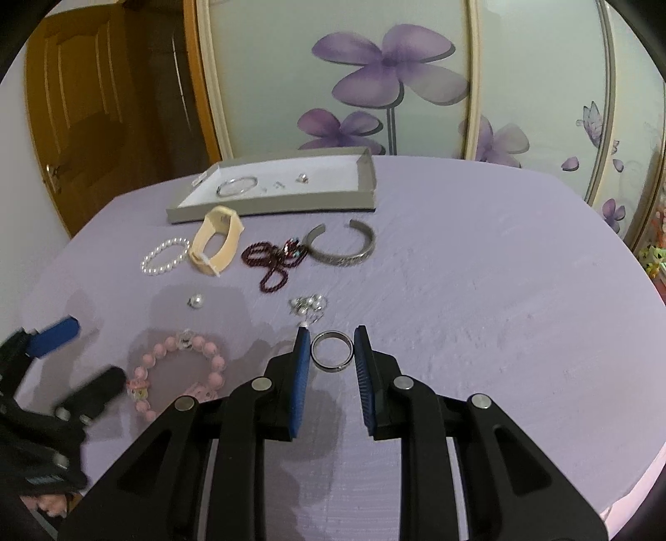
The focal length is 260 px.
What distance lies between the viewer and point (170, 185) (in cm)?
47.5

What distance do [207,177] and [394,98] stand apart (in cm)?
58.8

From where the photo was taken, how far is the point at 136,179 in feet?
4.117

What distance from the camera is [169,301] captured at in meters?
0.215

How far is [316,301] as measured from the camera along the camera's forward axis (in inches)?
7.90

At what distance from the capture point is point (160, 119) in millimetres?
1431

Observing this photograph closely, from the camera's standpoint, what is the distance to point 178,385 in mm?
150

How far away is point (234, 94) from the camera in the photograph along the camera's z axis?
63.4cm

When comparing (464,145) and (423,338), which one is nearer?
(423,338)

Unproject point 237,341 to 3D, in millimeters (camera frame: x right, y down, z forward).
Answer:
(-71, 54, 180)

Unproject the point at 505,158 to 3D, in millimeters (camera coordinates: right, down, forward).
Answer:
(652, -422, 736)

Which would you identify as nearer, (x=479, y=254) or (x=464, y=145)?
(x=479, y=254)

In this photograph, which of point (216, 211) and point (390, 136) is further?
point (390, 136)

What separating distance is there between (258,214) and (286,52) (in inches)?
24.27

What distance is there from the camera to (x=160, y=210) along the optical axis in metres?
0.377

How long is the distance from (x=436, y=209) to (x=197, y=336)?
0.295 metres

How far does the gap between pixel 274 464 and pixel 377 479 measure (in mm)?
59

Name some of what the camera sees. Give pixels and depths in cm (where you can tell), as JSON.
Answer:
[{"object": "tray", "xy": [271, 206], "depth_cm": 30.1}, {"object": "dark beads", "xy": [271, 266], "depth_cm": 23.6}, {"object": "ring", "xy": [329, 367]}, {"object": "charms", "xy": [308, 304], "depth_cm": 19.9}, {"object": "bangle", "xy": [236, 186]}, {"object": "table", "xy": [479, 312], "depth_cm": 18.1}]
